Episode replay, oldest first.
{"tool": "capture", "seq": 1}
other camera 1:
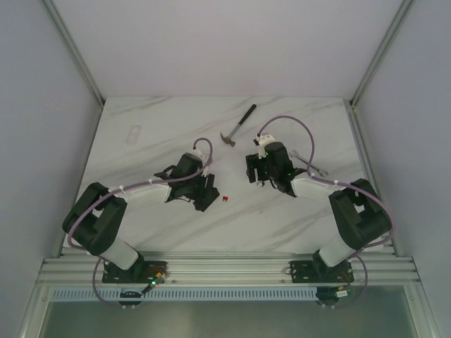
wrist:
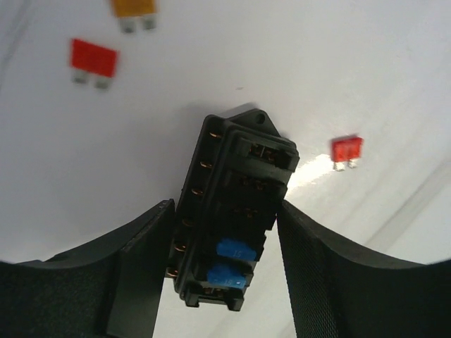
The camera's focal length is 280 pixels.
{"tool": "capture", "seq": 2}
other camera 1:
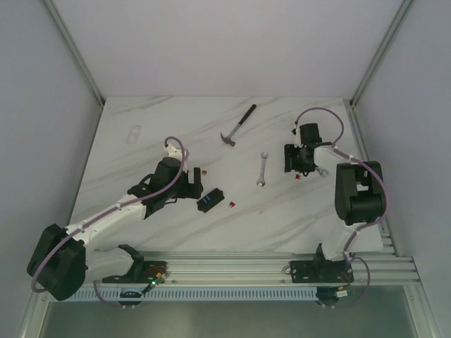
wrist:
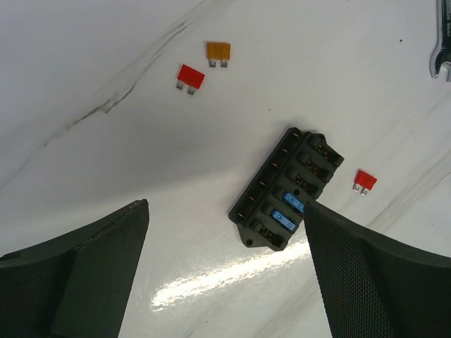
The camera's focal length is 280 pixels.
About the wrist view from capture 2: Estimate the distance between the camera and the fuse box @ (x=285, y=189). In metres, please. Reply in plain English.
It's roughly 0.209 metres from the lens.
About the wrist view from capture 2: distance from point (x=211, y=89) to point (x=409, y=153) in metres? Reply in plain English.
Roughly 0.199 metres in a straight line.
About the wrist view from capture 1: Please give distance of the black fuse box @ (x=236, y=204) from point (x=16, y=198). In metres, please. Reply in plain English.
Estimated: 0.107 metres.
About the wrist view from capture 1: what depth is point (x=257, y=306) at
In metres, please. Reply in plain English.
That's 0.189 metres.
